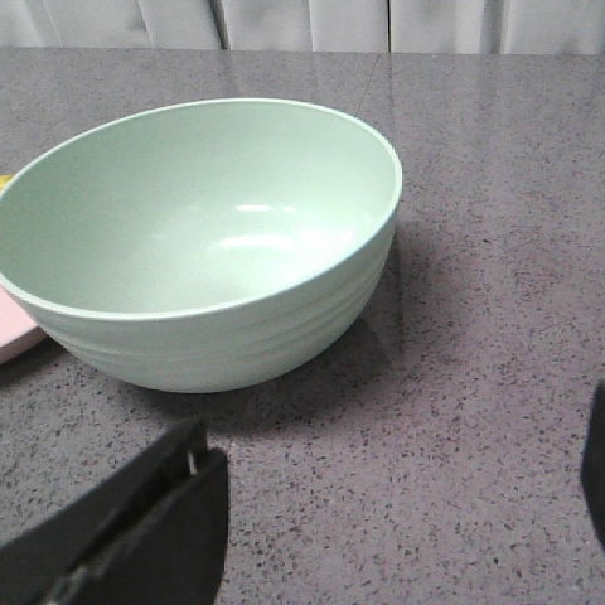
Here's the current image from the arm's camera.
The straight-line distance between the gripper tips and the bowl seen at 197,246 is three hundred seven millimetres.
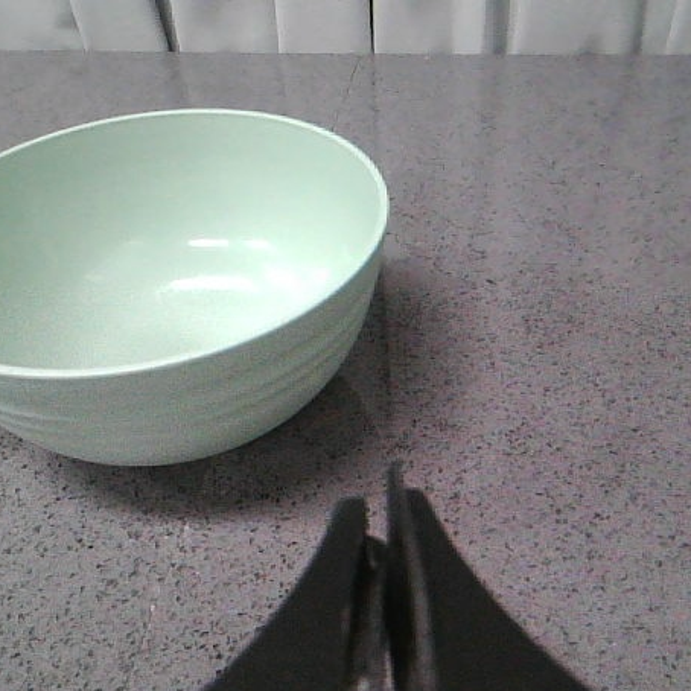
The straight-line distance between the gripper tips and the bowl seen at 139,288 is three hundred seven millimetres.
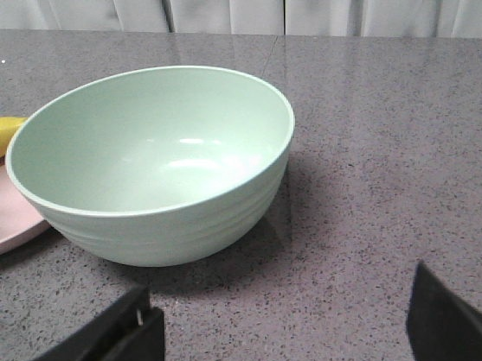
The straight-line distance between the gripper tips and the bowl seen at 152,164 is three hundred seven millimetres.
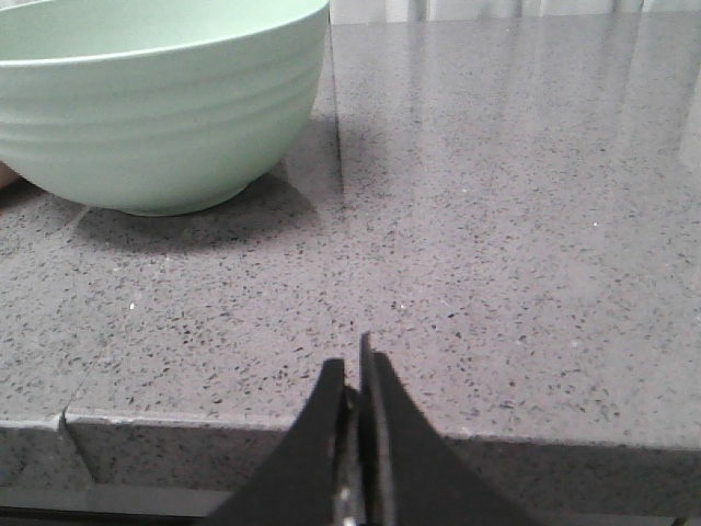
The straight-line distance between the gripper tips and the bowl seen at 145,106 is one hundred fifty-four millimetres.
